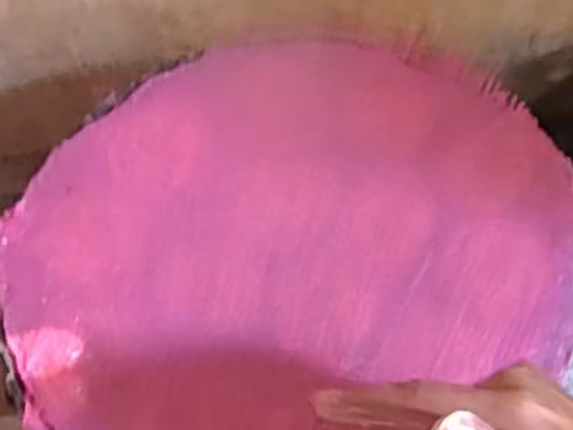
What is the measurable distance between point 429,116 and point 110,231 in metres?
0.223

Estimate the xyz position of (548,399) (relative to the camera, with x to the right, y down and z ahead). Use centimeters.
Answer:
(11.3, 8.0, 34.6)

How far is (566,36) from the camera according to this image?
0.749m

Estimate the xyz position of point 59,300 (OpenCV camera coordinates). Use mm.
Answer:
(-134, 53, 536)

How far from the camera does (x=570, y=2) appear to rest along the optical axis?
71.3 centimetres

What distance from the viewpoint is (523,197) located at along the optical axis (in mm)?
534

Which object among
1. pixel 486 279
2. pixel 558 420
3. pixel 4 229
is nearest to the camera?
pixel 558 420

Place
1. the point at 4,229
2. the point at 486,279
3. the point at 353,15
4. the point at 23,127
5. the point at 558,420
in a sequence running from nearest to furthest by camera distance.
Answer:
the point at 558,420
the point at 486,279
the point at 4,229
the point at 353,15
the point at 23,127

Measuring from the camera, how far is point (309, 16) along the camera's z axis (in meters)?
0.720

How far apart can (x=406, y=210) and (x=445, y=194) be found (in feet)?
0.094

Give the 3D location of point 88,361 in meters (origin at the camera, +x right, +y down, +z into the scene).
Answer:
(-0.113, 0.087, 0.514)

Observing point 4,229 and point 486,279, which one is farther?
point 4,229

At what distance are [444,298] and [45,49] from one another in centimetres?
41.4

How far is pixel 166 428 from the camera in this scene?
0.493m

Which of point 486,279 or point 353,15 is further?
point 353,15

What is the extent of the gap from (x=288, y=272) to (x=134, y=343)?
100mm

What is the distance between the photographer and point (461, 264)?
517 mm

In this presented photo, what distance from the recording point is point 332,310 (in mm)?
514

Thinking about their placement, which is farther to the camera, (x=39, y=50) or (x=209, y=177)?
(x=39, y=50)

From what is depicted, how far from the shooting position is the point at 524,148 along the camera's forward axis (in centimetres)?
55.1

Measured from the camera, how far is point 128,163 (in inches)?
23.04

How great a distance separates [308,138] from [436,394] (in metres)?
0.272

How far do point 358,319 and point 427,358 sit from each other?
50 mm
